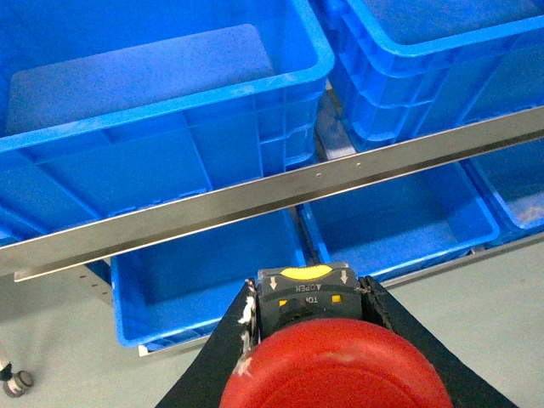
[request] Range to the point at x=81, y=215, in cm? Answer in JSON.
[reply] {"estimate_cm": 38.8}
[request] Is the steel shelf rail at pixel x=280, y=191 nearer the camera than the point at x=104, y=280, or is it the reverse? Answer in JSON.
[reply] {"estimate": "steel shelf rail at pixel x=280, y=191"}
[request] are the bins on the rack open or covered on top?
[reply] open on top
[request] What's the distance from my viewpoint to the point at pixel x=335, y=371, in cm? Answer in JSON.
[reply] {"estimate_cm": 6.1}
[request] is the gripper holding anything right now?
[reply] nothing that i can see
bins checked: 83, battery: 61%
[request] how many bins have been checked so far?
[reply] 83 bins have been checked so far.
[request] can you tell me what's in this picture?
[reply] a gripper with a red rounded part is in front of a metal rack holding several blue plastic bins on two levels, above a plain pale floor.
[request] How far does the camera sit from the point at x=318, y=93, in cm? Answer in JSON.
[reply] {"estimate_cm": 32.1}
